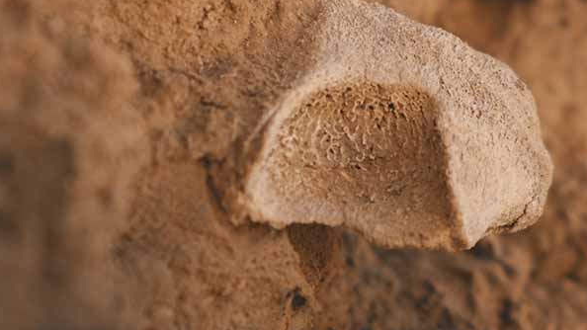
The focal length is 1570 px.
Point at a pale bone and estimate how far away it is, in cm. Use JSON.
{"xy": [396, 137], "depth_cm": 24.4}
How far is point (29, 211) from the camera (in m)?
0.200
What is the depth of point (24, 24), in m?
0.211
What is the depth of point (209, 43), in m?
0.247
